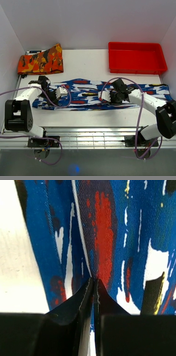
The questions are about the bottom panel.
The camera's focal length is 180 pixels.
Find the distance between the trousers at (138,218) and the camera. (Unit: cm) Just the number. 14.0
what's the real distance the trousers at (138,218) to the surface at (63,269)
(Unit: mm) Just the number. 79
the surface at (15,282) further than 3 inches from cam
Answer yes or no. Yes
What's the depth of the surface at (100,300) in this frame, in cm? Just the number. 9.7
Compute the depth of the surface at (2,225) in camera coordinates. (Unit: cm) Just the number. 14.0
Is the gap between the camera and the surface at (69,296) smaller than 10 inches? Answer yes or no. Yes
